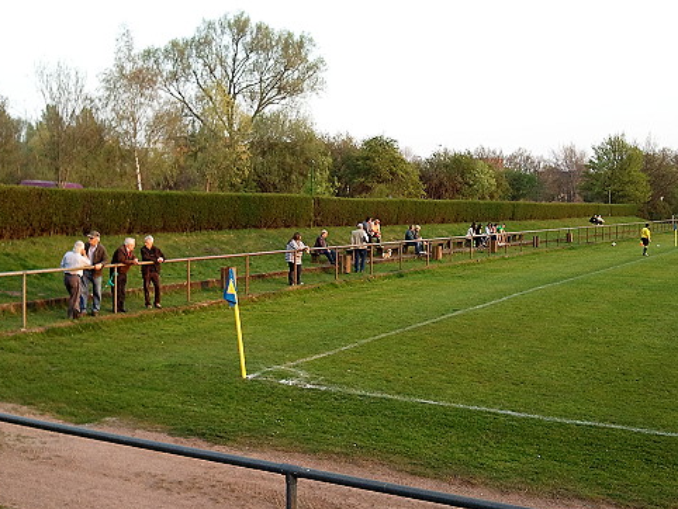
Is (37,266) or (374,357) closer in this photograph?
(374,357)

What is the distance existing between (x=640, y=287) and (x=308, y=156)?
3261 cm

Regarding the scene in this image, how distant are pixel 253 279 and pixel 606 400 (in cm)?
1525

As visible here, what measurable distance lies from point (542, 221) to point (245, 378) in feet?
191

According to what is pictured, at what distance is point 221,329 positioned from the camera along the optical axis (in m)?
16.2

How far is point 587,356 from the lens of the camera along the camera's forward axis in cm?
1360

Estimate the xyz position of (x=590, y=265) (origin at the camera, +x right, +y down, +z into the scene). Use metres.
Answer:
(9.95, 0.42, 34.21)

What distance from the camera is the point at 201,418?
31.1 ft

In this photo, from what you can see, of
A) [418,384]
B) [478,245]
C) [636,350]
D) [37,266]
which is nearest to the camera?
[418,384]

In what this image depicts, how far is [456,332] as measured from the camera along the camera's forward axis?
1593 cm

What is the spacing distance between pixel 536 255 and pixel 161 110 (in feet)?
76.3

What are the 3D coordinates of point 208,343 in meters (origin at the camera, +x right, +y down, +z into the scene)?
(-2.23, 1.53, 14.55)

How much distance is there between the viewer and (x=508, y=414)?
9.82 metres

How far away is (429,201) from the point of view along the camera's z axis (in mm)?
51876

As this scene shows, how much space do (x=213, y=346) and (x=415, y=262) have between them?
19.2 meters

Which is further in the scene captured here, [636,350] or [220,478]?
[636,350]

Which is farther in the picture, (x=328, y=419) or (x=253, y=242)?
(x=253, y=242)

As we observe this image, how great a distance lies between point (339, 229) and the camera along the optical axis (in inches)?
1633

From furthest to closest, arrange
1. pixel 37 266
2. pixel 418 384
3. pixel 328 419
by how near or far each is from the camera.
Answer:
pixel 37 266 > pixel 418 384 > pixel 328 419

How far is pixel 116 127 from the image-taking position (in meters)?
47.8

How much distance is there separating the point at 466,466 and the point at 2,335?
9.39 m

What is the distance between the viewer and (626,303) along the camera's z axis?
20964 mm

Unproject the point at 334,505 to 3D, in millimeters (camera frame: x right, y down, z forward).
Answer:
(-39, 1963, 6651)
